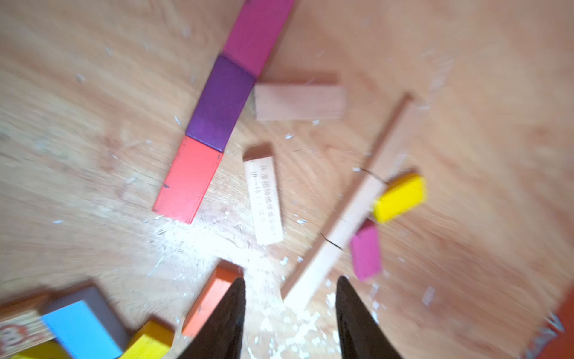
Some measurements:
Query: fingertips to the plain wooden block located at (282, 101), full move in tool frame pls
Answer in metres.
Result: 0.007 m to the left, then 0.062 m up, then 0.113 m forward
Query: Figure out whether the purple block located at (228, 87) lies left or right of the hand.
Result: left
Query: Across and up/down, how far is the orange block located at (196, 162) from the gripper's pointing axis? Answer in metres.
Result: 0.073 m to the left, then 0.025 m up
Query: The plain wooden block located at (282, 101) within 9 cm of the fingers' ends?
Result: no
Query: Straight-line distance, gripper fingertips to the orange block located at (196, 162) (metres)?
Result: 0.112 m
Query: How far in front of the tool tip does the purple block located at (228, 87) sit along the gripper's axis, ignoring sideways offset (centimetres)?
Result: 10.0 cm
